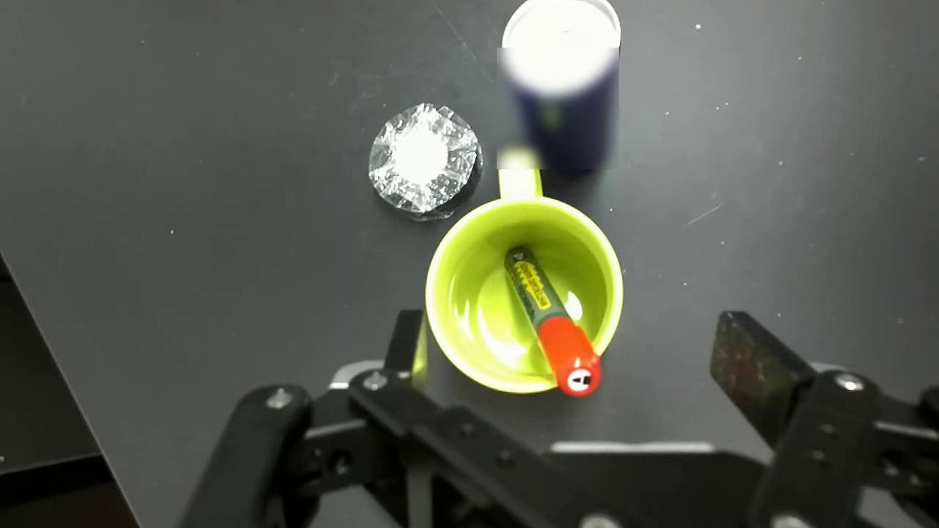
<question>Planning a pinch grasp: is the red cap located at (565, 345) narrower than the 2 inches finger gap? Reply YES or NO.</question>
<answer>YES</answer>
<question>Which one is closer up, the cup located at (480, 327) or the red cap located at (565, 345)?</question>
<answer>The red cap</answer>
